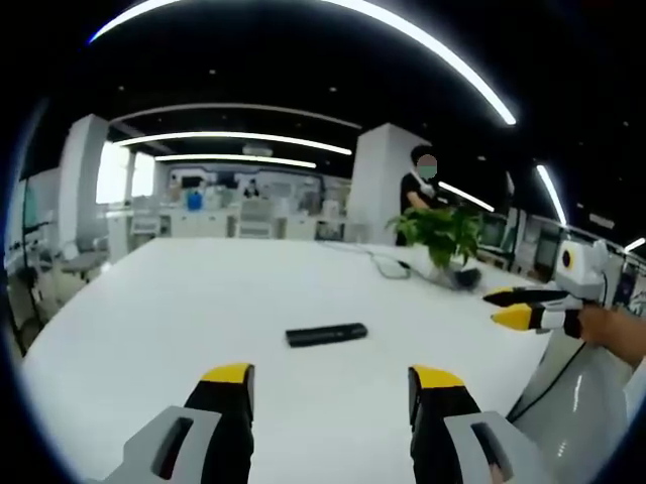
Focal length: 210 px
### Where in the image do you see a black remote control, and how far from the camera (in inches)? Don't guess: give unknown if it isn't shown.
[326, 334], 14 inches

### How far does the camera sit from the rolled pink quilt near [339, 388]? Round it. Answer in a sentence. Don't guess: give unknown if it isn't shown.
unknown

### Give the pixel coordinates of a big white worktop. Don't guess: give unknown if it isn't shown.
[202, 303]

### Estimate how far the point at [334, 188] lies from the point at [268, 183] in the physical scene. Round it. Tell me briefly.
~54 inches

### Checking: how far is the potted plant from my camera right now? Round it. Tell me briefly. Don't guess: give unknown if it isn't shown.
27 inches or so.

### Where in the image do you see a white pillar, and how far from the camera (in inches)? Don't guess: give unknown if it isn't shown.
[379, 176], 118 inches

### Distance from the point at [452, 352] to the point at [235, 330]? Round it. Tell me briefly.
Around 16 inches.

